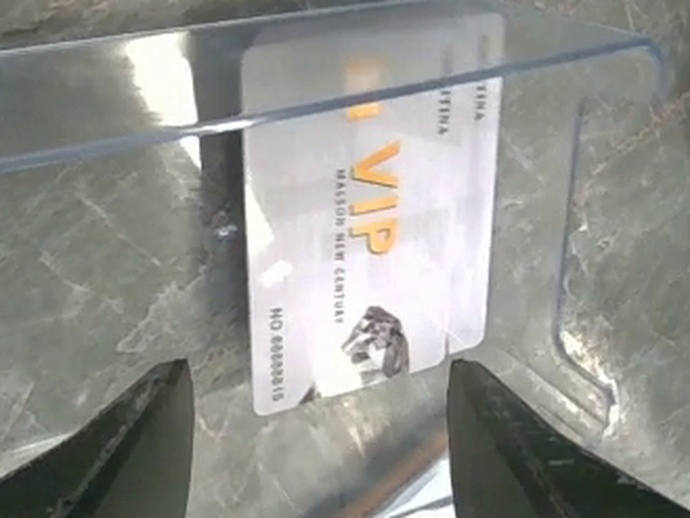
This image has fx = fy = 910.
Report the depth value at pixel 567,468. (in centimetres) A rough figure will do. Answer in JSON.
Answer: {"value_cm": 10}
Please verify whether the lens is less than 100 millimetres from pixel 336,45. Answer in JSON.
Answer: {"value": false}
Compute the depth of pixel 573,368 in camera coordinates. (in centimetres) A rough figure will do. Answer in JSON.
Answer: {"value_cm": 29}
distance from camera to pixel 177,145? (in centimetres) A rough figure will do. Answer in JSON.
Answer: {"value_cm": 20}
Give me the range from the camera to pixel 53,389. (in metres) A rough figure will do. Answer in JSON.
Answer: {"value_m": 0.21}
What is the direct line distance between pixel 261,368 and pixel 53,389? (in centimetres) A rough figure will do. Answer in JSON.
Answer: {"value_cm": 5}
